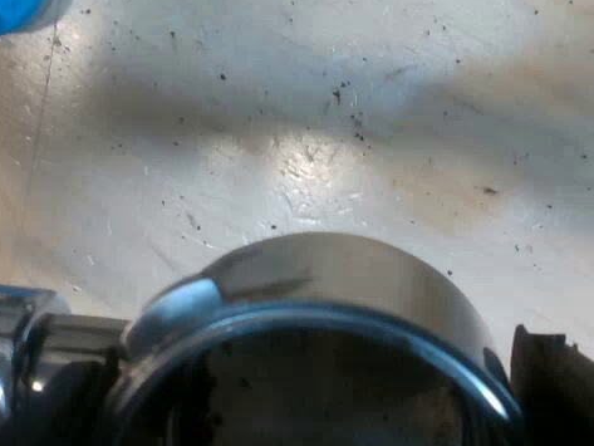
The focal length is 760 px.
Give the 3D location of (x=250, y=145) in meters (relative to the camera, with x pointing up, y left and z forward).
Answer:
(0.024, 0.015, 0.242)

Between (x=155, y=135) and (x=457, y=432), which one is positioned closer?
(x=457, y=432)

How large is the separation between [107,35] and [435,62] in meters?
0.104

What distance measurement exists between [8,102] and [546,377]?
219mm

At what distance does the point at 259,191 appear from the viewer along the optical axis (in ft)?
0.803

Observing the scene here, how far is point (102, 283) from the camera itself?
0.895 feet

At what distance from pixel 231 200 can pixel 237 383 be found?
4.98 inches

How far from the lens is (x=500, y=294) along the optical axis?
0.230 m

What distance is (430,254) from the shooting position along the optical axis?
233 mm

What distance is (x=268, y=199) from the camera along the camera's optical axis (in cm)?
24.5

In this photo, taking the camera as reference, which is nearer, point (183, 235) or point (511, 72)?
point (511, 72)

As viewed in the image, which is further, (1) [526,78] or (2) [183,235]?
(2) [183,235]

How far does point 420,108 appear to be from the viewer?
222 mm

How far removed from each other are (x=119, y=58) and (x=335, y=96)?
0.235ft

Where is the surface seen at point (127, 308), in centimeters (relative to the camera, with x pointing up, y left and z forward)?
(-3.0, 6.0, 27.2)

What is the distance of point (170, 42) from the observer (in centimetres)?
24.1

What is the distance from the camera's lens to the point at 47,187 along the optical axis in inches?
10.59
